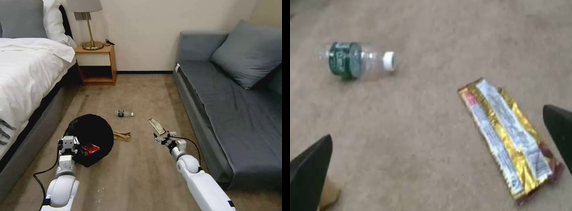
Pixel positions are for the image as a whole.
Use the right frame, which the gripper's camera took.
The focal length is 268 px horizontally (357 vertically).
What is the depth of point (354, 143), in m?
0.470
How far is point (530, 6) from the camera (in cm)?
60.8
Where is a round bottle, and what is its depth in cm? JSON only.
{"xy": [358, 61], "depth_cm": 57.6}
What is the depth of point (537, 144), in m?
0.364
